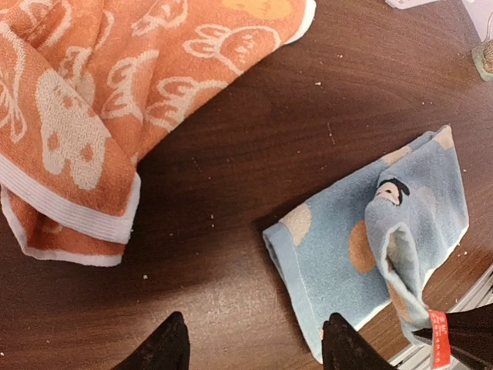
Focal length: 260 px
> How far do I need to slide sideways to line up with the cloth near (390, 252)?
7.2 cm to the right
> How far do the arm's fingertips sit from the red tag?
about 11.5 cm
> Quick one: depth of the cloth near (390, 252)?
about 12.2 cm
